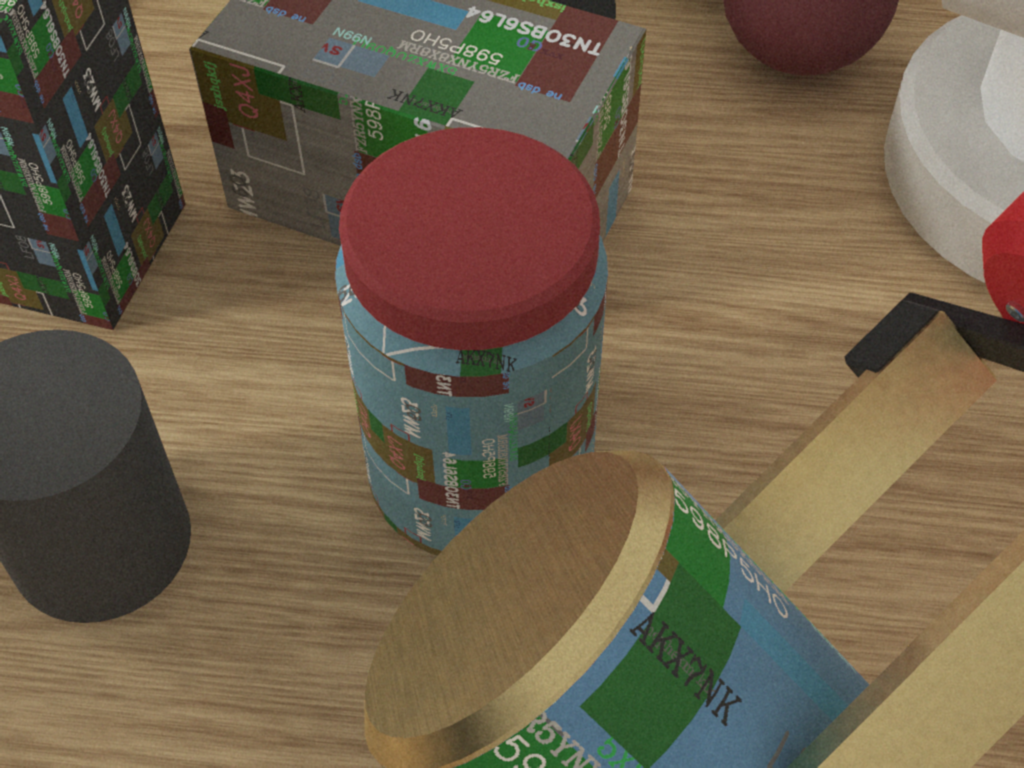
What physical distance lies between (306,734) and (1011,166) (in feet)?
0.97

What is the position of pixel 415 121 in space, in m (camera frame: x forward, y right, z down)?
(0.437, -0.030, -0.081)

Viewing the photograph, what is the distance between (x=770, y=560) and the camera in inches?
12.27

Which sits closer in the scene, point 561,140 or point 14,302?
point 561,140

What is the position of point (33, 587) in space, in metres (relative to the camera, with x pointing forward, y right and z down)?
(0.407, -0.138, 0.059)

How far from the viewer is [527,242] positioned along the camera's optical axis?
34.7cm

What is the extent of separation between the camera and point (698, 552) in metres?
0.24

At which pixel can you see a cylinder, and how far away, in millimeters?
(83, 480), 367 millimeters

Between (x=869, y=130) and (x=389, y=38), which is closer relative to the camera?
(x=389, y=38)

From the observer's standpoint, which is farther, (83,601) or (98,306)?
(98,306)

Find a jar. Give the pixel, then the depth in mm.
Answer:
(469, 321), 335 mm

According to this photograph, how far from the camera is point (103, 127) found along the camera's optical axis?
445mm

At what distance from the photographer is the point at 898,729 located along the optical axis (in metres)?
0.23

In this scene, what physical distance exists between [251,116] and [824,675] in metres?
0.29

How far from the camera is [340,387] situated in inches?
18.54

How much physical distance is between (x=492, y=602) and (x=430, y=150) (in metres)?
0.15

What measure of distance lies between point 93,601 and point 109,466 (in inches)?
2.38

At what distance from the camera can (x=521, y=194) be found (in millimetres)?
356

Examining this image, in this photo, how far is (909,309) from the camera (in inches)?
12.56
